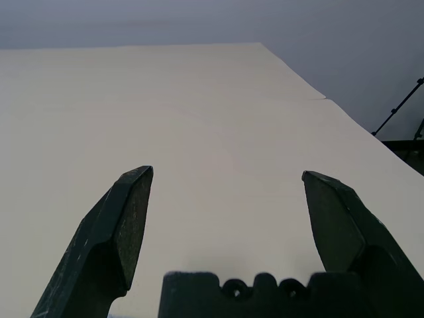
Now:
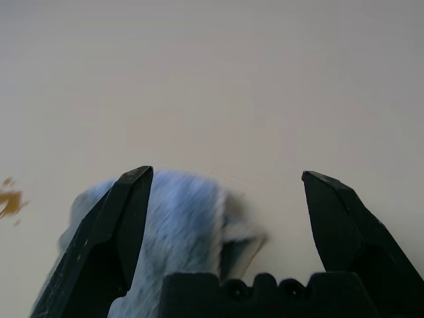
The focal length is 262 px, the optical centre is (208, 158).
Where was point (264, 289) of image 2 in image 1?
on the gripper
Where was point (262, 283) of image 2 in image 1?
on the gripper
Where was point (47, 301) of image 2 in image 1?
on the gripper
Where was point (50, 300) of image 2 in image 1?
on the gripper
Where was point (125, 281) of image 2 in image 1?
on the gripper
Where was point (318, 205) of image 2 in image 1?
on the gripper
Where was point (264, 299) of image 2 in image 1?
on the gripper
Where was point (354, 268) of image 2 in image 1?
on the gripper
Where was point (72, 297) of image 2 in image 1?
on the gripper
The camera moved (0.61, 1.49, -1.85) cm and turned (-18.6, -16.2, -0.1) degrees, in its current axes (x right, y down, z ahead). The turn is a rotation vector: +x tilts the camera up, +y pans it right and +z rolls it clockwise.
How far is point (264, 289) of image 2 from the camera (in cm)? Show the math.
Same point in image 1: it moves with the camera, so can't triangulate
Depth ≈ 5.9 cm
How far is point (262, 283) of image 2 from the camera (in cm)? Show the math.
Same point in image 1: it moves with the camera, so can't triangulate
Depth ≈ 6.0 cm
